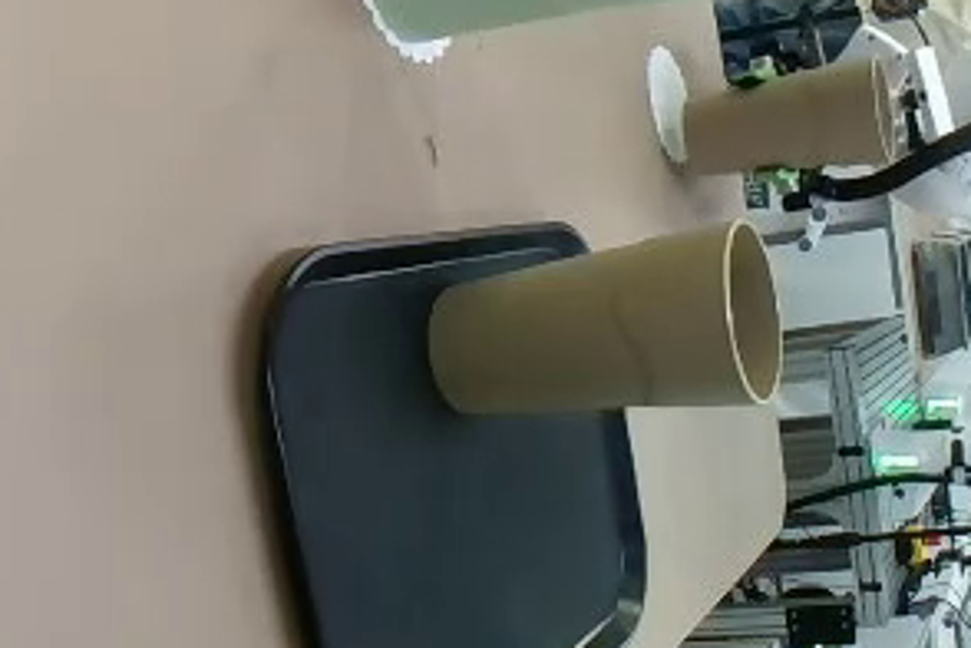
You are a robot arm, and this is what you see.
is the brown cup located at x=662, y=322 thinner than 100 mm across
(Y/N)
Y
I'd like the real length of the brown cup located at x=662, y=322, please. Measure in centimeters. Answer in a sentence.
The span of the brown cup located at x=662, y=322 along its longest direction is 16.9 cm.
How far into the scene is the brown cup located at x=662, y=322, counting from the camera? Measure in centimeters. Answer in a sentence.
The camera is separated from the brown cup located at x=662, y=322 by 51.9 cm.
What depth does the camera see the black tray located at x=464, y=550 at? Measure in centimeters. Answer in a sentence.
The distance between the lens and the black tray located at x=464, y=550 is 59.4 cm.
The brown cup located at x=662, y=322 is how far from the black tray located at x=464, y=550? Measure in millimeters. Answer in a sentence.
From the black tray located at x=464, y=550 to the brown cup located at x=662, y=322 it is 163 mm.
